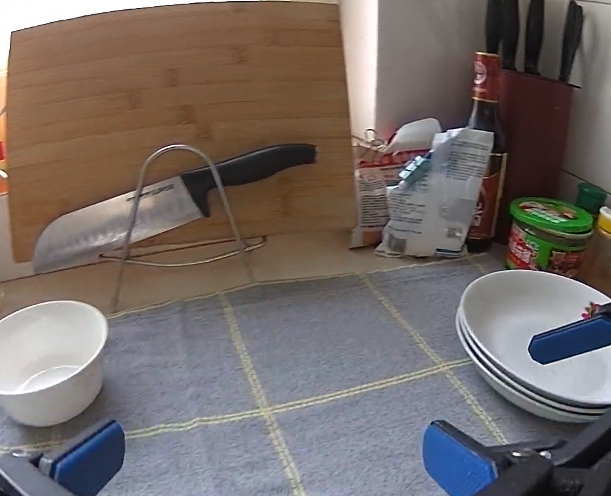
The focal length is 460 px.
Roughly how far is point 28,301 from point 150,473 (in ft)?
0.945

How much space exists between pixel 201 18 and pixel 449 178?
0.320m

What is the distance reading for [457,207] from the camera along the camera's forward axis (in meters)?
0.508

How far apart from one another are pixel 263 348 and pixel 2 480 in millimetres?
308

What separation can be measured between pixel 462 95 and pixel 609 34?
0.234 m

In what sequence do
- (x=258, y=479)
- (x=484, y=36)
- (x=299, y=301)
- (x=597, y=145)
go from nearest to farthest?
(x=258, y=479), (x=299, y=301), (x=597, y=145), (x=484, y=36)

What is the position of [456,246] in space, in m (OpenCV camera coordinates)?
(0.175, -0.005, 0.514)

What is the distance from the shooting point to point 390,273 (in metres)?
0.497

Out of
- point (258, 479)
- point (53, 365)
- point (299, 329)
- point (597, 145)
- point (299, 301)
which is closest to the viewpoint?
point (258, 479)

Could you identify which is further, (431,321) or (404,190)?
(404,190)

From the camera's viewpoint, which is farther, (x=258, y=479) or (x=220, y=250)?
(x=220, y=250)

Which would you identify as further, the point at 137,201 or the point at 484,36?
the point at 484,36

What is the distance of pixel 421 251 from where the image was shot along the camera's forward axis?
1.716ft

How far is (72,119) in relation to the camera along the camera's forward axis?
402 mm

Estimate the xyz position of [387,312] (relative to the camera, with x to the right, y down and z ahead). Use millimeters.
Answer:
(78, 60, 427)

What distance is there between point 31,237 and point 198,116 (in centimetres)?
20.5

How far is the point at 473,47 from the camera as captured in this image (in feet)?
1.862

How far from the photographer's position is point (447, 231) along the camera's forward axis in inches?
20.13

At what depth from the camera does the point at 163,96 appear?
0.423 meters

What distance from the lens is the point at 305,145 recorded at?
43.8 centimetres

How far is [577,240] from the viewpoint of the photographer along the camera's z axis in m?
0.448

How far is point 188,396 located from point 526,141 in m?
0.489

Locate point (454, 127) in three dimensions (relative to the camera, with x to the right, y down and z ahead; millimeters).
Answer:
(208, -173, 604)
